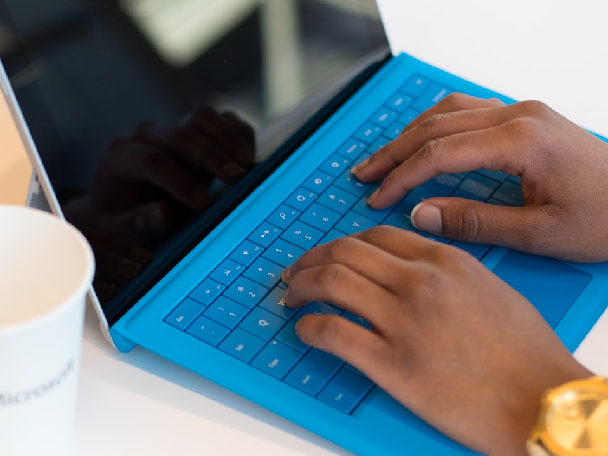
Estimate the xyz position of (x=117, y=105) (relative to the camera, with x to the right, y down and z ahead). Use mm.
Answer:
(-141, -93, 727)

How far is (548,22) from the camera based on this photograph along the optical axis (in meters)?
1.09

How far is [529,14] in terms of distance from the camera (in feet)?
3.60

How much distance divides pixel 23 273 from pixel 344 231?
30cm

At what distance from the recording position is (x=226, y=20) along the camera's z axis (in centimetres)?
83

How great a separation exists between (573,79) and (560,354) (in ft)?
1.41

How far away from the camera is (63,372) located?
1.75ft

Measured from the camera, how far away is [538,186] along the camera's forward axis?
793 millimetres

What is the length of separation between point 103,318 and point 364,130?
336 mm

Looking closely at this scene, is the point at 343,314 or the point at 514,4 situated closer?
the point at 343,314

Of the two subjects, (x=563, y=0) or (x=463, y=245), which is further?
(x=563, y=0)

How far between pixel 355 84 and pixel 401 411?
395 millimetres

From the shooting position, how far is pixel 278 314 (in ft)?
2.30

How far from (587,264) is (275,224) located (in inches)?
9.9

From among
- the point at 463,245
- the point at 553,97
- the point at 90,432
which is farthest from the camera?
the point at 553,97

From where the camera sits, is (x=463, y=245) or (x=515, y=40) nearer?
(x=463, y=245)

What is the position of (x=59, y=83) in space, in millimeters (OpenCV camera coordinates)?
(-175, -103, 682)

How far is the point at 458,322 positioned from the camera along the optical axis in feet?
2.16

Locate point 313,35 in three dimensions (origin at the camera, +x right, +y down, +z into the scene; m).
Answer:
(0.01, -0.18, 0.90)

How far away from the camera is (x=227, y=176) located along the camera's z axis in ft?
2.60

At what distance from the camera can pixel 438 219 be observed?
2.57ft

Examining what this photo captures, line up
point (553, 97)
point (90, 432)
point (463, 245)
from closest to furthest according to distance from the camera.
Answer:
point (90, 432), point (463, 245), point (553, 97)

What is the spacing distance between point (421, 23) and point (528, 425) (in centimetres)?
56
